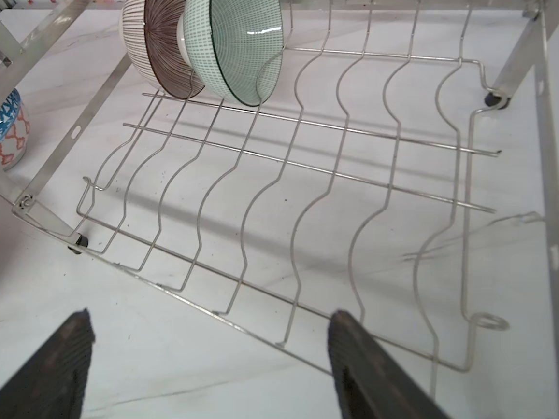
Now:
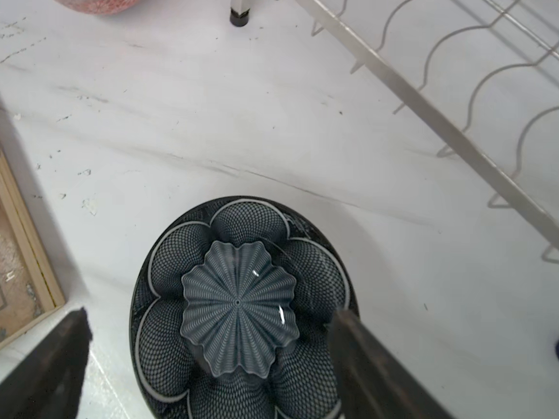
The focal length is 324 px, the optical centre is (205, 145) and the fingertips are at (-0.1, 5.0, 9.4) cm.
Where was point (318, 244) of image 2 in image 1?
out of view
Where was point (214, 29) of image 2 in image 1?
[61, 266]
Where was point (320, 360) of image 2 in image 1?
out of view
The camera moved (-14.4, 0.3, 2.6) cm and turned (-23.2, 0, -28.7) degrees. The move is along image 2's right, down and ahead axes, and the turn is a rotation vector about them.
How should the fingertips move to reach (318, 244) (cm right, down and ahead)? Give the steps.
Same point in image 1: out of view, so can't triangulate
Depth: about 17.2 cm
Right of the camera: about 6.0 cm
Down from the camera: about 4.9 cm
From the fingertips = (right, down, depth) - fingertips = (6.0, 4.9, 17.2) - (-0.1, 5.0, 9.4) = (6.1, -0.1, 7.8) cm
Would the fingertips close on that exact spot? no
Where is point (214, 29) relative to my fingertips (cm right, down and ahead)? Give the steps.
Same point in image 1: (61, 266)
Lens distortion: small
Without the rotation = (61, 266) rotated by (23.2, 0, 28.7) degrees = (56, 54)
Disparity in x = 56 - 214 = -158 px
Pixels from centre = 56 - 205 = -149 px
Depth = (focal length * move right - pixels from centre * move ahead) / disparity = (324 * (-14.4) - (-149) * 2.6) / (-158) = (-4665.6 - (-387.4)) / (-158) = -4278.2 / (-158) = 27.1 cm
Right of the camera: about 0.7 cm
Down from the camera: about -9.1 cm
From the fingertips = (right, down, depth) - fingertips = (0.7, -9.1, 27.1) - (-0.1, 5.0, 9.4) = (0.8, -14.1, 17.7) cm
Would the fingertips close on that exact spot? no
